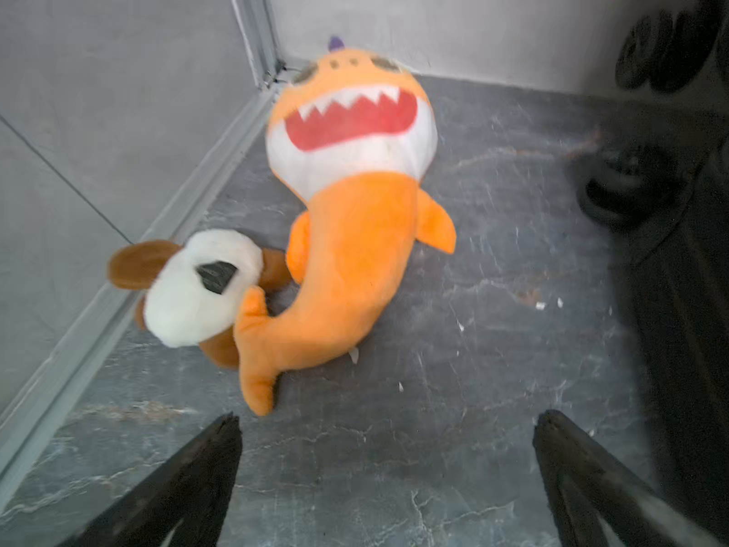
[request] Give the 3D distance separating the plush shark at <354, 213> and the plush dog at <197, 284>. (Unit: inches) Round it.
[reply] 4 inches
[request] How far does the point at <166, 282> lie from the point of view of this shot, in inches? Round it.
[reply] 7 inches
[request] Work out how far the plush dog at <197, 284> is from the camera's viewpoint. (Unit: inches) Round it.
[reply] 7 inches
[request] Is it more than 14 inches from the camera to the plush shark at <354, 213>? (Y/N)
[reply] N
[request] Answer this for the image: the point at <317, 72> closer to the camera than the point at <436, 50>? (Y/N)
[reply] Y
